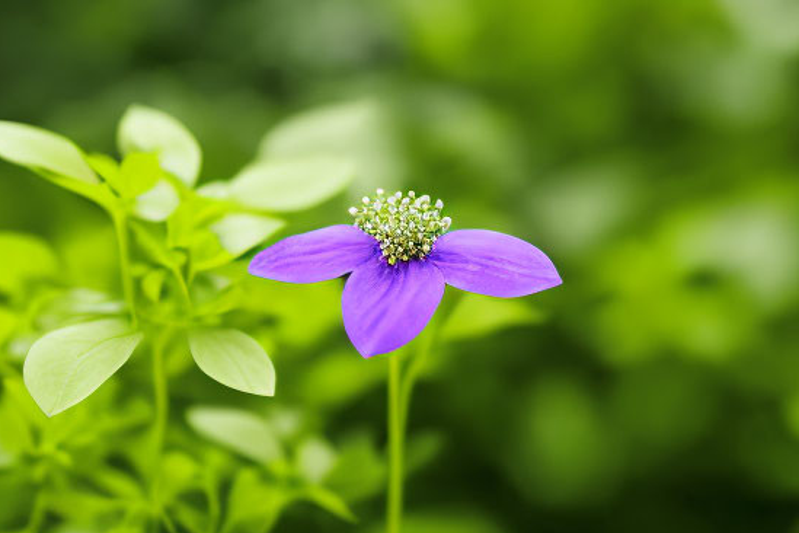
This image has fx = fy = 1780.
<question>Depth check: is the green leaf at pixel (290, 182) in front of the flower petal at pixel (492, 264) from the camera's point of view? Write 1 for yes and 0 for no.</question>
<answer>0</answer>
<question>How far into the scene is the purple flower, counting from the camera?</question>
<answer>34.7 centimetres</answer>
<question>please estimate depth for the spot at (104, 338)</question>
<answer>34.8 centimetres</answer>
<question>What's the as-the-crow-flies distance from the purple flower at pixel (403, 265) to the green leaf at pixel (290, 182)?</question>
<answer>5.6 centimetres</answer>
